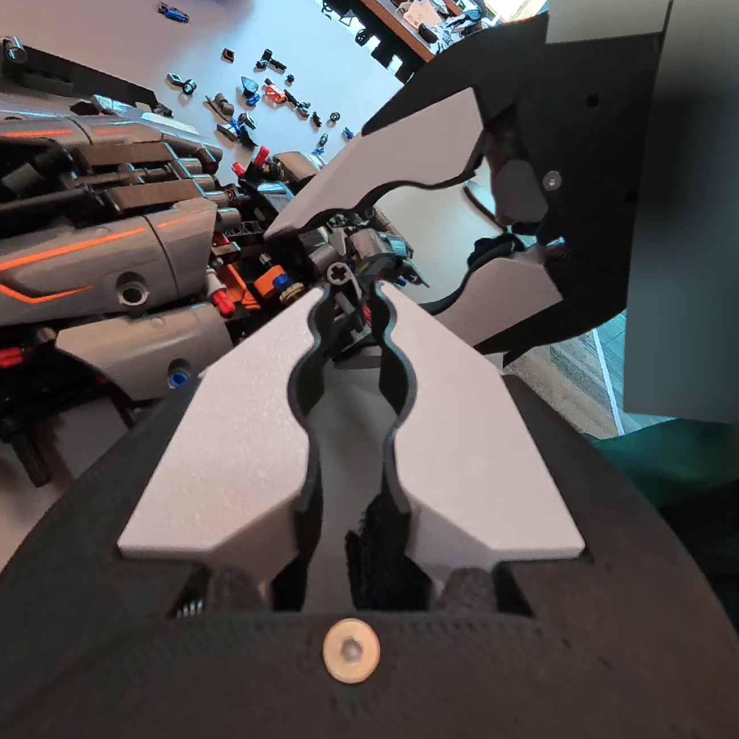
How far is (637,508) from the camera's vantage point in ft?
0.236

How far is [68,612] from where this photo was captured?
0.058 m

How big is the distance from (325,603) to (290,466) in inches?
4.23

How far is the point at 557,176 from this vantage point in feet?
0.454

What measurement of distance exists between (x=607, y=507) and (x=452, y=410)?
1.13 inches

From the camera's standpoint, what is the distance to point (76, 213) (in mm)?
112

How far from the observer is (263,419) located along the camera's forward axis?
84mm

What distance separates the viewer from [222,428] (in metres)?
0.082

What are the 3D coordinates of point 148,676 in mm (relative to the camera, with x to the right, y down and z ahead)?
(-23, 31, 49)

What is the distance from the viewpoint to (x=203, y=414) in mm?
85

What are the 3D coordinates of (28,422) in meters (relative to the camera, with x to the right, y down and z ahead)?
(-0.093, 0.014, 0.123)

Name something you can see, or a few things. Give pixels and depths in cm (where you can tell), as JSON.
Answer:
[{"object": "small grey connector", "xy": [337, 274]}, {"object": "large grey Lego car model", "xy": [46, 261], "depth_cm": 10.4}]

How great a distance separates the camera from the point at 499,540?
2.63 inches

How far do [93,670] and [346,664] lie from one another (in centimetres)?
2.7

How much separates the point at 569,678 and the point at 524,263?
0.129 meters
